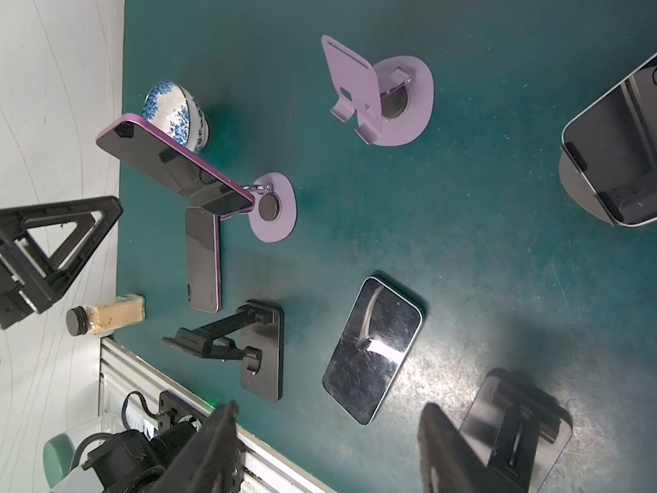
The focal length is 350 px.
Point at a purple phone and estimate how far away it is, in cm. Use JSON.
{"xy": [133, 140], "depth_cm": 31.2}
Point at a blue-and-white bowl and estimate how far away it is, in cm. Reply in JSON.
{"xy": [171, 110], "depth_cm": 49.0}
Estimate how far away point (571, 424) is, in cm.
28.6
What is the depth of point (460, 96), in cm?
32.9
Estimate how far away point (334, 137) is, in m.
0.407
